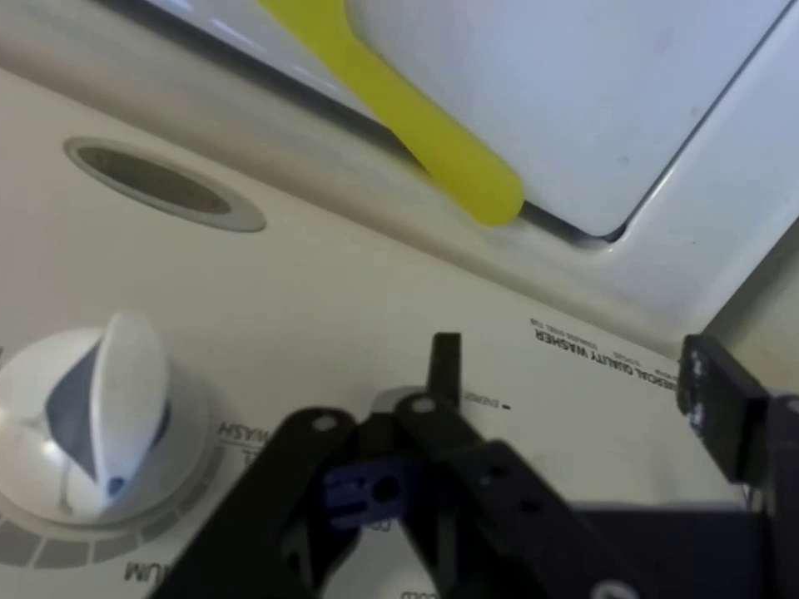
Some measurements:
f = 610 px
The temperature knob would end up on which side, left or right, if the picture were turned through 180°?
Answer:
right
Which side of the image, right or left, is nearer to the temperature knob?
Answer:
left
